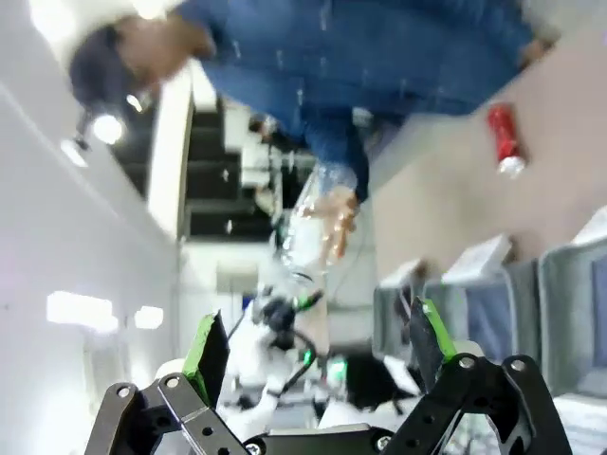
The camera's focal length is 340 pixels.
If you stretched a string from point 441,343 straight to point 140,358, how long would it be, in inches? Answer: 147.4 in
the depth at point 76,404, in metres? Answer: 1.769 m
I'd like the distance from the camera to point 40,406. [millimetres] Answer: 1380 mm
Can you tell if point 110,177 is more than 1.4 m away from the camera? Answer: Yes
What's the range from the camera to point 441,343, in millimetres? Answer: 109 mm
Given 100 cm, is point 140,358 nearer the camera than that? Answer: No
